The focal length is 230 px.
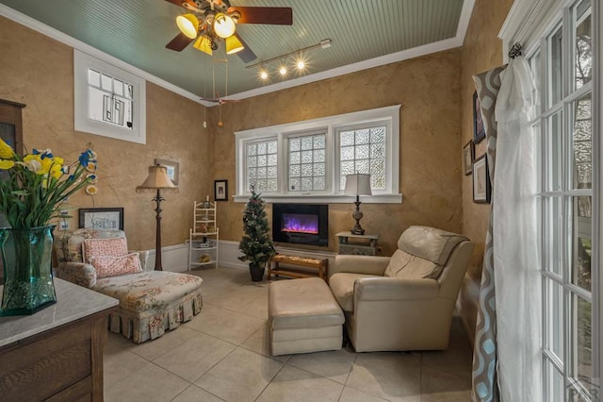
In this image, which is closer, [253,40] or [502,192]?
[502,192]

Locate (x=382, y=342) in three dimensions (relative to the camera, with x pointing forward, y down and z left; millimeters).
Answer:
(1901, 1152, -667)

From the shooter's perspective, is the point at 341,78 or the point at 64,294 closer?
the point at 64,294

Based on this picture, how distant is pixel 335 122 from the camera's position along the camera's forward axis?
3.53 meters

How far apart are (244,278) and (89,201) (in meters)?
2.35

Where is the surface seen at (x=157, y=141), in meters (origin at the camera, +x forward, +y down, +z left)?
(3.80, -0.98, 2.35)

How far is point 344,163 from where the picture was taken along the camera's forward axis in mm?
3584

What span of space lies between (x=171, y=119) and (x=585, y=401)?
16.5 ft

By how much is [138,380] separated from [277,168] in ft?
10.3

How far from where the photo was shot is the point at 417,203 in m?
3.05

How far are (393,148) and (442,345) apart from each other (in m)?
2.29

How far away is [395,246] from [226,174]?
328 cm

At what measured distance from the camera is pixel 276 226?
398 centimetres

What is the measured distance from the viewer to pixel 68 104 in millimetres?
2840

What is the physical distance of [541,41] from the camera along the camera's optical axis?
116 centimetres

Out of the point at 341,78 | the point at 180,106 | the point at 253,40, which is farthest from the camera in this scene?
the point at 180,106

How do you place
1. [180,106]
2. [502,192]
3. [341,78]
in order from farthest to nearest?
[180,106] > [341,78] > [502,192]

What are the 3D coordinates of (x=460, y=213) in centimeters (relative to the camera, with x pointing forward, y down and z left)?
(284, 16, -194)

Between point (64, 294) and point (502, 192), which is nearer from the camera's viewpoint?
point (64, 294)

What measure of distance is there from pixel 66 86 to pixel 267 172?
9.16ft

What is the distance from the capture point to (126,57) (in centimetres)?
316

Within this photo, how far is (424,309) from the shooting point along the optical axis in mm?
1872

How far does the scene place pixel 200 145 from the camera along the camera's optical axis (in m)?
4.51
